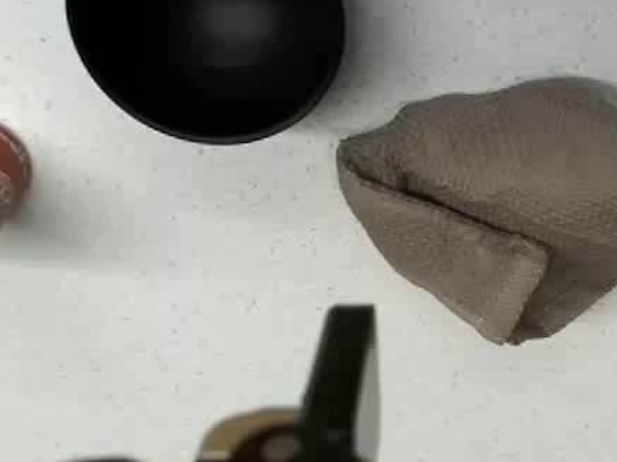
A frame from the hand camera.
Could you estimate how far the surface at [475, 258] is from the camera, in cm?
52.6 cm

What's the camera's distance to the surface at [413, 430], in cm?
66.5 cm

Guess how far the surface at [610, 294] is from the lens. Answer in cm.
59.0 cm

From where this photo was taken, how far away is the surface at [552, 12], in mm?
505 mm

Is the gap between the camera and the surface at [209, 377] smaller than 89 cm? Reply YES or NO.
YES

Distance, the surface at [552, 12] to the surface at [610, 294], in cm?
17.8 cm

